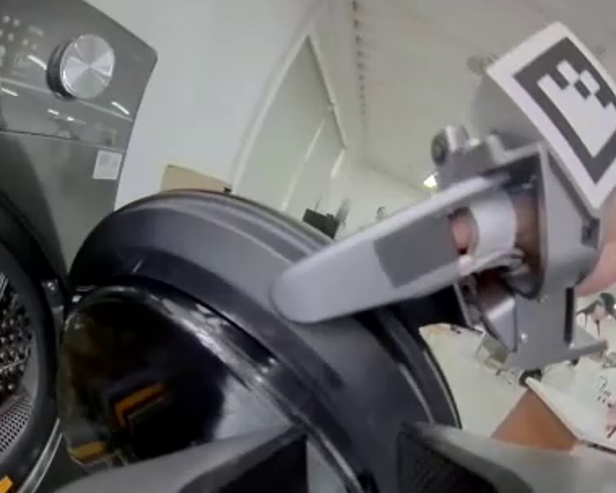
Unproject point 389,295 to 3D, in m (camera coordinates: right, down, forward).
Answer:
(0.036, 0.021, 0.103)

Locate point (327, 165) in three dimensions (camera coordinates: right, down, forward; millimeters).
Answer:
(332, -1496, 4548)

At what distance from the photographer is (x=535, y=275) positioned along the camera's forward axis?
0.297 ft

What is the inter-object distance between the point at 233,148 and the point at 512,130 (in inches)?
71.48

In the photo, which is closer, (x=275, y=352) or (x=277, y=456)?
(x=277, y=456)

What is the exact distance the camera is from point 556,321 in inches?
3.66

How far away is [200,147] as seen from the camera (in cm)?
139.3

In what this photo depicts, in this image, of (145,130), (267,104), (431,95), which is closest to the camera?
(145,130)

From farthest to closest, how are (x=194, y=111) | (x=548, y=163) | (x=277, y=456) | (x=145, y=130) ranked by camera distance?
1. (x=194, y=111)
2. (x=145, y=130)
3. (x=548, y=163)
4. (x=277, y=456)

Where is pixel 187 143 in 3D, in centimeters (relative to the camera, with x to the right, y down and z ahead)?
(-64.2, -56.4, 128.7)

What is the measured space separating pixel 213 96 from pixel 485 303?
5.257 feet

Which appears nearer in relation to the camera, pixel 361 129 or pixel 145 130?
pixel 145 130

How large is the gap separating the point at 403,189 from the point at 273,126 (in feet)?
11.357

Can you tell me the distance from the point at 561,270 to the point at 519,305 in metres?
0.030

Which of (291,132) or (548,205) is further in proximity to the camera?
(291,132)

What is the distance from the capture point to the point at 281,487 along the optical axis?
0.197 feet

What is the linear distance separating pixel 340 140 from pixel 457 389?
4.456 m

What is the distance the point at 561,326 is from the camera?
9.2 cm

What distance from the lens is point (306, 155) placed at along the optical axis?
343.4 centimetres

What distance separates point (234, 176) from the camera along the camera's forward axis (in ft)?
5.962

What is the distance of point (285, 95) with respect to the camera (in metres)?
2.231

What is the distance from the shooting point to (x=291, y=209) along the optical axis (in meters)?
3.860

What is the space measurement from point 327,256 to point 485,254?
2.93 inches
